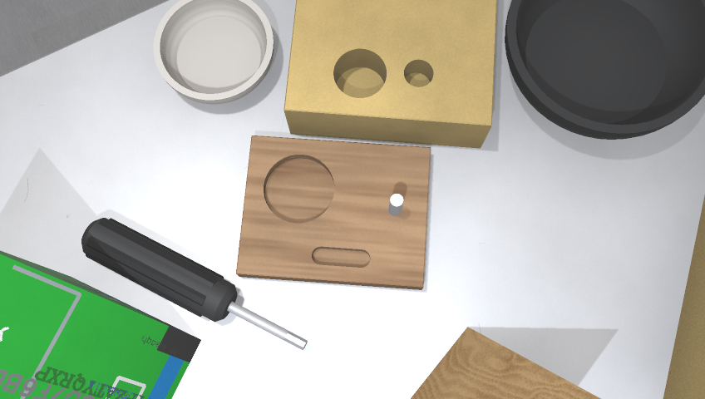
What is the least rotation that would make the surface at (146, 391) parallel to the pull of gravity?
33°
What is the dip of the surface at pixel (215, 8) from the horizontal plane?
65°
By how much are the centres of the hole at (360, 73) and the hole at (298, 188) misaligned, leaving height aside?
59 mm
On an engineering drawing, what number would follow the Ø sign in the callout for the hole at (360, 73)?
26 mm
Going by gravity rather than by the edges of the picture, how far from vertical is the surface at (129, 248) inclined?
82°
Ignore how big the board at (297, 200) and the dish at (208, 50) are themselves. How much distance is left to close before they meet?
21 mm
